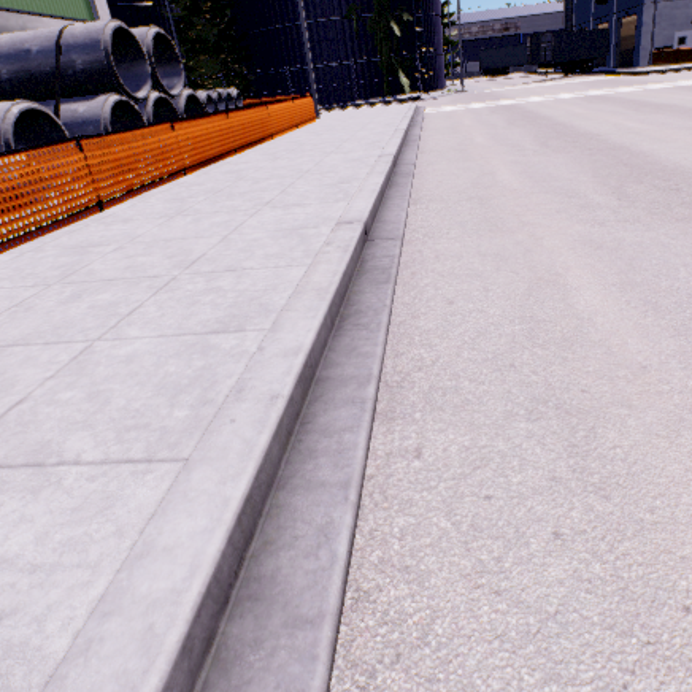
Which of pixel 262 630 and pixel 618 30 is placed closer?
pixel 262 630

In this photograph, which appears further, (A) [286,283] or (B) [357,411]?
(A) [286,283]

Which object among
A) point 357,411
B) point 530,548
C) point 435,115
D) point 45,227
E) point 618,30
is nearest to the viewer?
point 530,548

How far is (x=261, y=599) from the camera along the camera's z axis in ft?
6.37

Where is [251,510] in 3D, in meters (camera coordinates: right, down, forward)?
(-0.37, 0.65, 2.18)

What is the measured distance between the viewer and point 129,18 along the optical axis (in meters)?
40.9

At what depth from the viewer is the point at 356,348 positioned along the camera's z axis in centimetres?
345

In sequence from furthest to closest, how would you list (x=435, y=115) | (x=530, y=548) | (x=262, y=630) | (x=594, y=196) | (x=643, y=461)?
(x=435, y=115)
(x=594, y=196)
(x=643, y=461)
(x=530, y=548)
(x=262, y=630)

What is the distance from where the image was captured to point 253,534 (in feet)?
7.18

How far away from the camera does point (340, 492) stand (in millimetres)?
2321

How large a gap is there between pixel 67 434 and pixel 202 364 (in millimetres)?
757

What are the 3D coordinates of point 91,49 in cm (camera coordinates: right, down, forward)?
(-637, -751, 1281)

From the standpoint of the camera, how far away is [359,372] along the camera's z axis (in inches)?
125

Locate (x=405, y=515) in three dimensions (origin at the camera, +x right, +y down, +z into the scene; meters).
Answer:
(0.27, 0.71, 2.24)

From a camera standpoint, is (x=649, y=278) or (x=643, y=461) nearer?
(x=643, y=461)

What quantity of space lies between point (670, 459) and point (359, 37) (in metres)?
42.5

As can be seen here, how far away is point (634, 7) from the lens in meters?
41.0

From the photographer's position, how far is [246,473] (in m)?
2.20

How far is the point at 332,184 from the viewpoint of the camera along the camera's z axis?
25.7 feet

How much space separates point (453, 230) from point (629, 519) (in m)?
4.25

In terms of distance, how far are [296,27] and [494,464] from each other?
43116 mm

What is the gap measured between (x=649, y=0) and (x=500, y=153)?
1773 inches

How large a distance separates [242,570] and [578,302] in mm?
2959
